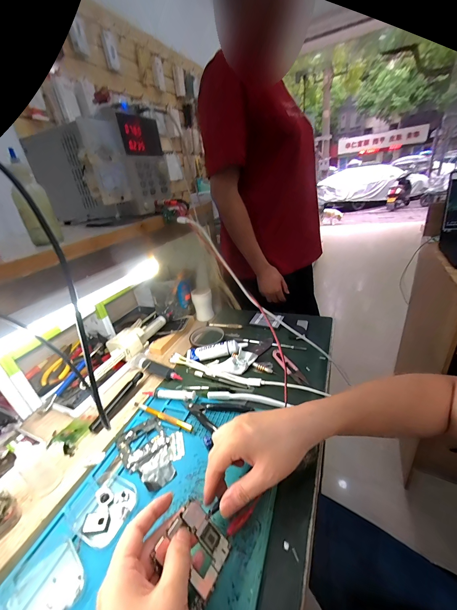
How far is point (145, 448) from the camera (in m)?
0.377
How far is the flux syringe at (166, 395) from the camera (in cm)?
45.1
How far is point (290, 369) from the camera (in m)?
0.481
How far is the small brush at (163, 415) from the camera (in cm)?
41.4
